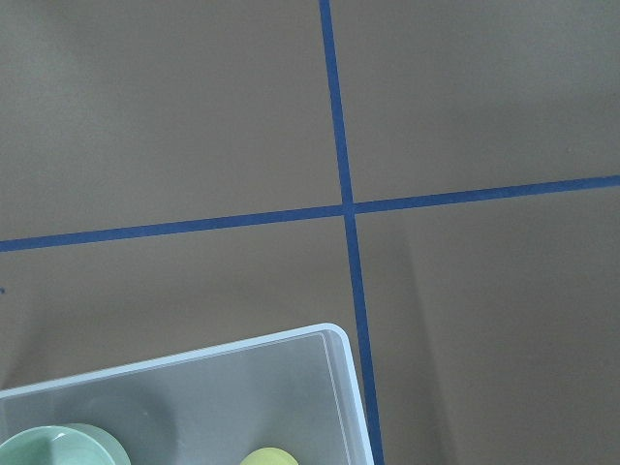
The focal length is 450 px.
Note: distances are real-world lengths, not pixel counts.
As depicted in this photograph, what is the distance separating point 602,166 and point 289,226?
0.291 meters

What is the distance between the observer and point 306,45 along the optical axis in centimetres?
42.6

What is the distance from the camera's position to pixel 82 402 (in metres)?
0.394

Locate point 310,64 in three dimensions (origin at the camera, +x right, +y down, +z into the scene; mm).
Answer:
(0, -161, 424)

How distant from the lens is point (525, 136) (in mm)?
414

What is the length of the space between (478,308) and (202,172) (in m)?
0.276

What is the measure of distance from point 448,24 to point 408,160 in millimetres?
138

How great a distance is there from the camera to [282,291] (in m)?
0.403

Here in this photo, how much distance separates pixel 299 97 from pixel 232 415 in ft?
0.959

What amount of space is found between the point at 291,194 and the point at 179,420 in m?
0.222

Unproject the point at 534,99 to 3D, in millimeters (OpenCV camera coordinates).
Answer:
(208, -126, 417)

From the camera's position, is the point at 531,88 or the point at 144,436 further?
the point at 531,88

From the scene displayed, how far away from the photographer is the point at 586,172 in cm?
41.0

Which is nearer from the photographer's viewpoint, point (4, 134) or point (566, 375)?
point (566, 375)

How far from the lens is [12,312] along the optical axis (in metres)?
0.403

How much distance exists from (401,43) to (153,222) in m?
0.285

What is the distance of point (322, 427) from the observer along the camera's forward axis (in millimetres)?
389

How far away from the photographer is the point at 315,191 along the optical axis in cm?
41.2

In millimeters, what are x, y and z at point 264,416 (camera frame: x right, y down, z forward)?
(-39, 157, 390)

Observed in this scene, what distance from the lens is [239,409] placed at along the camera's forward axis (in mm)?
391
